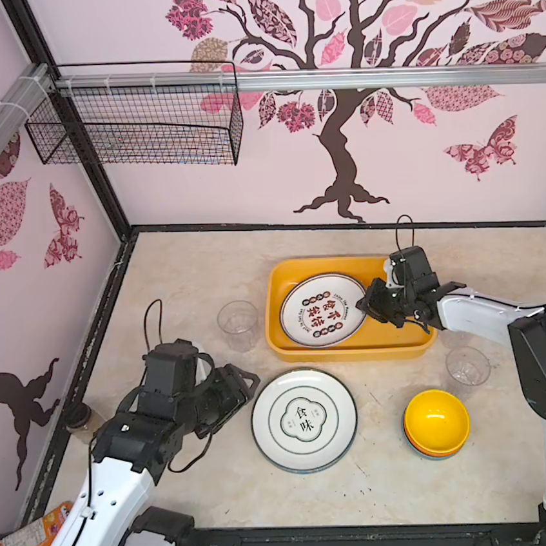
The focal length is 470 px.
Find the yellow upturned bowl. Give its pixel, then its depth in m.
(436, 424), 0.873 m
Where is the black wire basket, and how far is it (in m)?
(71, 126), 0.988 m
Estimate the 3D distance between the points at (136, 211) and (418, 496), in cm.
100.2
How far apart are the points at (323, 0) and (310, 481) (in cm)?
87.0
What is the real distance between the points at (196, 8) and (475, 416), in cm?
93.0
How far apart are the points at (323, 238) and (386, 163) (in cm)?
24.9
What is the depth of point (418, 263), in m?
0.82
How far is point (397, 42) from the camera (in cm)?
91.4
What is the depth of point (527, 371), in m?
0.57
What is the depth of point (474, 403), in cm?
93.3
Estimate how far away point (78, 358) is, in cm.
105.6
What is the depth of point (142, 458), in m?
0.52
